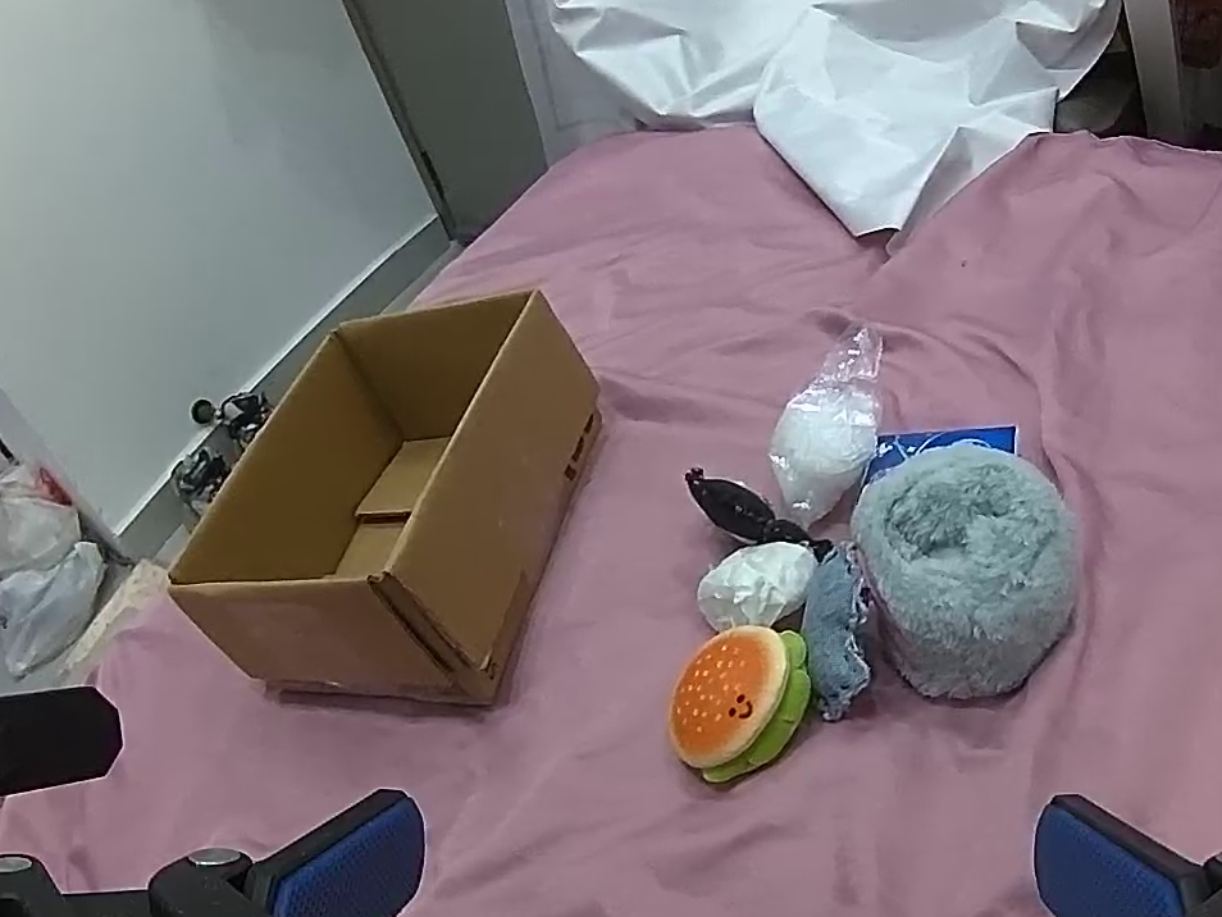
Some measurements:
Question: Which has the narrower real-world width, the burger plush or the grey fluffy roll?
Answer: the burger plush

Question: which direction does the burger plush need to be dragged to reach the grey fluffy roll, right or left?
Answer: right

Question: On screen, must the burger plush move down or up to reach the grey fluffy roll?
Answer: up

